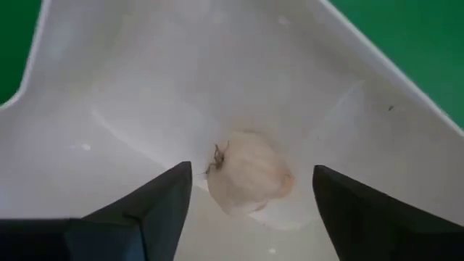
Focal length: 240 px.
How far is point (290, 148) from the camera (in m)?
0.15
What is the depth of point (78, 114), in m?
0.14
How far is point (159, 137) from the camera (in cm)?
15.7
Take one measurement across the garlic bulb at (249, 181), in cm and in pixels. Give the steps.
Physical span ~ 4.8 cm
Edge pixels: (221, 143), (266, 204)
Apparent span = sqrt((266 - 221)**2 + (204 - 143)**2) = 76 px
